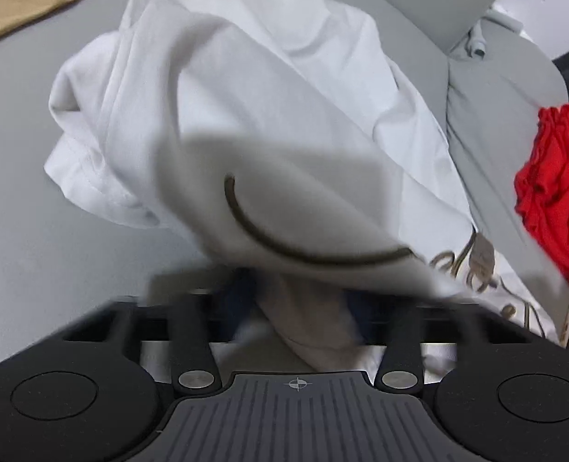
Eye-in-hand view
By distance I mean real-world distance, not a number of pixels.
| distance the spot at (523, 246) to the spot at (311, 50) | 34.1 cm |
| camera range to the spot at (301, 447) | 4.8 cm |
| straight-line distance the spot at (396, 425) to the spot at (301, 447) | 1.7 cm |
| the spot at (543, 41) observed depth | 60.3 cm |
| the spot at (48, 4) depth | 15.5 cm |
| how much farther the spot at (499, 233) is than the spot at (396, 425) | 30.8 cm |
